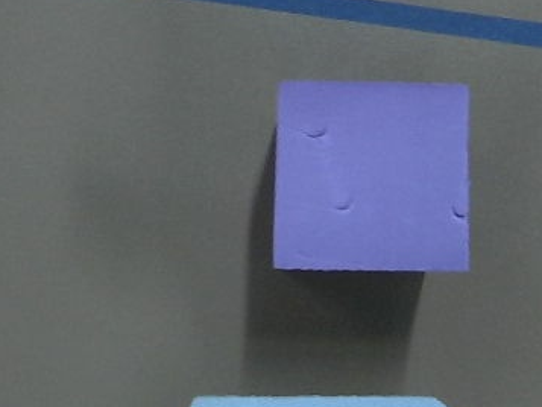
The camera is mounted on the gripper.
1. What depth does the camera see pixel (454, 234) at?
Pixel (454, 234) sits about 201 millimetres away.
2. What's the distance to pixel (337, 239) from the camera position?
Its depth is about 203 millimetres.
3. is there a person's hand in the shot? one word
No
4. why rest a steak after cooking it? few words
So it keeps its juices
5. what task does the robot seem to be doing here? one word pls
Grasping
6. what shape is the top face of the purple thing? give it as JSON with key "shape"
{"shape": "square"}
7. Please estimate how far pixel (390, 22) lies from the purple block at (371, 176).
About 95 millimetres, straight-line.
